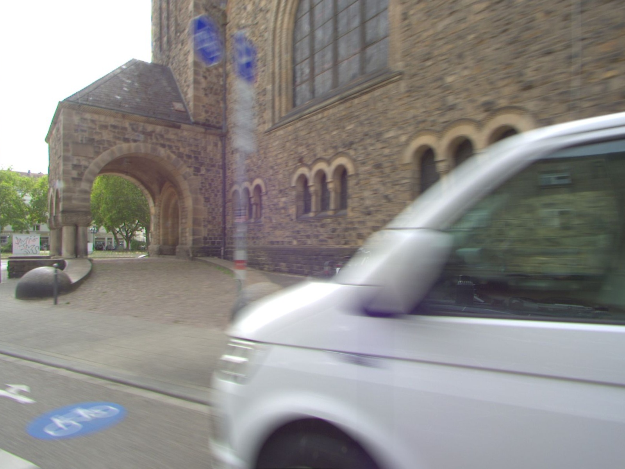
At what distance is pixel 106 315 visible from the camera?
25.2 ft

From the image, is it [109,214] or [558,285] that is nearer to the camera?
[558,285]

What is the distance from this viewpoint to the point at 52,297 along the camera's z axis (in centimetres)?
957

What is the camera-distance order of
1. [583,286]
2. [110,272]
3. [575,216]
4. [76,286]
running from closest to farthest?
[575,216] → [583,286] → [76,286] → [110,272]

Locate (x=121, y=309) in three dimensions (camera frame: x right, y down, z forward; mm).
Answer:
(-4192, 1584, 8196)

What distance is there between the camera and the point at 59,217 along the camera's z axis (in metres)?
17.5

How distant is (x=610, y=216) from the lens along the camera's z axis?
240cm

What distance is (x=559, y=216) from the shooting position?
1.29 metres

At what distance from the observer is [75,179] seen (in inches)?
601

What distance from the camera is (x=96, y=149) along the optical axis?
51.7 ft

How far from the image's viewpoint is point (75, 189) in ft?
50.0

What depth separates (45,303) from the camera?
8.96 metres

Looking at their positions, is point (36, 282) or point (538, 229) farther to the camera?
point (36, 282)

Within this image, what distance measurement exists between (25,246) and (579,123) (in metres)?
42.7

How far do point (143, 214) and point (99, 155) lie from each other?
6616 centimetres

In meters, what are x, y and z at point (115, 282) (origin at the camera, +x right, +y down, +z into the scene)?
(-6.05, 1.42, 11.48)

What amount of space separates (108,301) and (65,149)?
30.0 feet

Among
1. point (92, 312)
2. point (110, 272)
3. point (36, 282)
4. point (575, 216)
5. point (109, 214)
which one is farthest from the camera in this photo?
point (109, 214)

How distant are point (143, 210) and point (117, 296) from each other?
224 ft

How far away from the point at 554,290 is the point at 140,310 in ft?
25.6

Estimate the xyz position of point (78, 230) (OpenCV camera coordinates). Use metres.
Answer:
(-9.87, -0.15, 15.73)

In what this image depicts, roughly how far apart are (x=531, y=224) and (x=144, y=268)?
1532 cm

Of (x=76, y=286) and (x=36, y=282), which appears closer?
(x=36, y=282)
